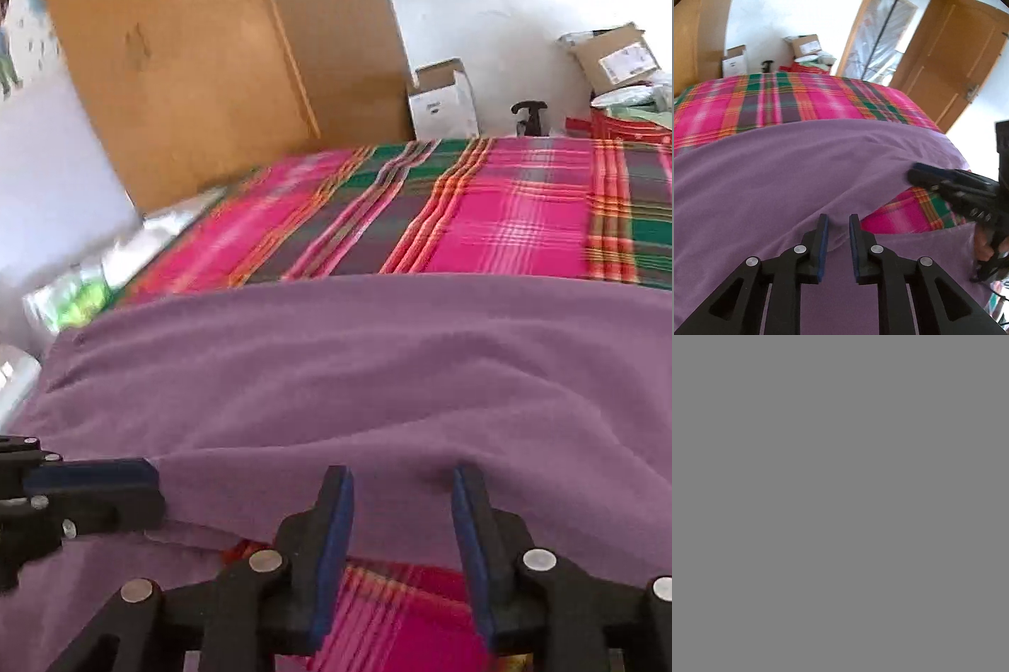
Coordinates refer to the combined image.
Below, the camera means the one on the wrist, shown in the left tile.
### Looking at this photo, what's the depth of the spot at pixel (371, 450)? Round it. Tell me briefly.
Around 0.15 metres.

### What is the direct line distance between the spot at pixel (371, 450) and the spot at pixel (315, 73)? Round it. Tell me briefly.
approx 0.91 metres

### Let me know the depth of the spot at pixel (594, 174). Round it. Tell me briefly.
It's roughly 0.30 metres from the lens.

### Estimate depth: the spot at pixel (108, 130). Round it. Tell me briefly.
The spot at pixel (108, 130) sits about 1.12 metres away.

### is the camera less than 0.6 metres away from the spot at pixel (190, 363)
Yes

